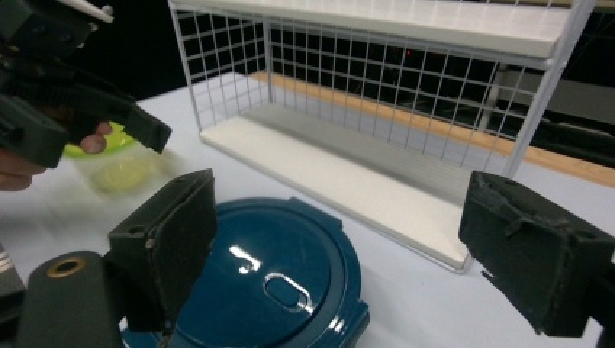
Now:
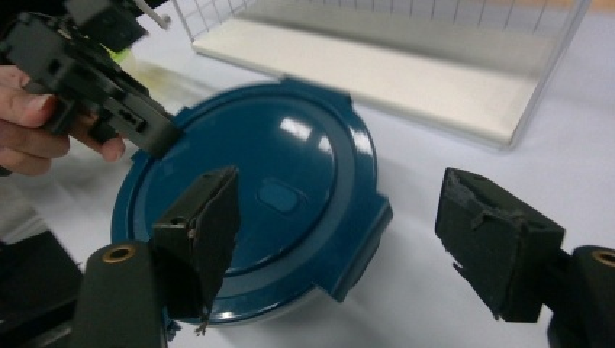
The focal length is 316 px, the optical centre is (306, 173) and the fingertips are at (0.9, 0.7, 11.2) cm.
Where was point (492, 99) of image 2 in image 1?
[449, 226]
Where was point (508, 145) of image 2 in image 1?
[460, 270]
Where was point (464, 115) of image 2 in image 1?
[427, 237]
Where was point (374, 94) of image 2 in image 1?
[355, 209]
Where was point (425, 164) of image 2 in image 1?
[396, 275]
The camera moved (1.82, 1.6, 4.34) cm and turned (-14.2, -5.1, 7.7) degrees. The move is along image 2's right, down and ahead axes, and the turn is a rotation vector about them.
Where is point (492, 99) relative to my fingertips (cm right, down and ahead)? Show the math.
Same point in image 1: (449, 226)
Lens distortion: small
With the camera's turn undone = (449, 226) rotated by (14.2, 5.1, -7.7) degrees = (485, 126)
Parallax in y = 126 - 99 = 27 px
Pixels from centre = 126 - 173 = -47 px
Depth = (focal length · move down - pixels from centre · move ahead) / parallax = (316 · 1.6 - (-47) · 4.34) / 27 = (505.6 - (-203.98)) / 27 = 709.58 / 27 = 26.3 cm
Right of the camera = (x - centre x) · depth / focal length = (492 - 306) · 26.3 / 316 = 15.5 cm
Down from the camera = (y - centre y) · depth / focal length = (99 - 173) · 26.3 / 316 = -6.2 cm
From the fingertips = (right, down, depth) - fingertips = (15.5, -6.2, 26.3) - (0.9, 0.7, 11.2) = (14.6, -6.9, 15.1) cm
Would the fingertips close on that exact spot? no
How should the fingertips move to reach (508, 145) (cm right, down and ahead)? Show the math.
Same point in image 1: (460, 270)
Lens distortion: small, but the point shifts too little to triangulate reliably
Estimated depth ≈ 23.3 cm
Right of the camera = (x - centre x) · depth / focal length = (508 - 306) · 23.3 / 316 = 14.9 cm
Down from the camera = (y - centre y) · depth / focal length = (145 - 173) · 23.3 / 316 = -2.1 cm
From the fingertips = (right, down, depth) - fingertips = (14.9, -2.1, 23.3) - (0.9, 0.7, 11.2) = (14.0, -2.8, 12.1) cm
Would the fingertips close on that exact spot? no
